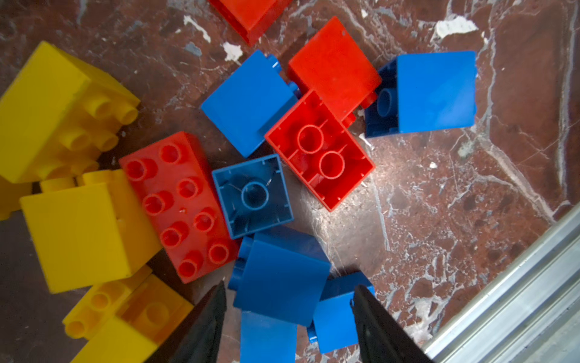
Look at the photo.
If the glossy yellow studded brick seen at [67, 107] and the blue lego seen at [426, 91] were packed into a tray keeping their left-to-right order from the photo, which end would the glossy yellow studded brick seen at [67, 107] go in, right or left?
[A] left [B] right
A

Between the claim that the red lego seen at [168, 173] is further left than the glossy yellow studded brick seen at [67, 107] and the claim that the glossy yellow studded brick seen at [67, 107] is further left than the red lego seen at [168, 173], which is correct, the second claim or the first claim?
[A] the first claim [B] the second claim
B

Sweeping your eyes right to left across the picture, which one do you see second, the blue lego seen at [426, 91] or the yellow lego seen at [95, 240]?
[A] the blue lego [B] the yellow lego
B

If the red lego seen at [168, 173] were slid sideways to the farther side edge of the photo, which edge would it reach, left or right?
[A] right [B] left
A

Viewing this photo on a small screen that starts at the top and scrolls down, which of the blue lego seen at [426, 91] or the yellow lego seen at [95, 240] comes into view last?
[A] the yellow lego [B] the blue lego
A

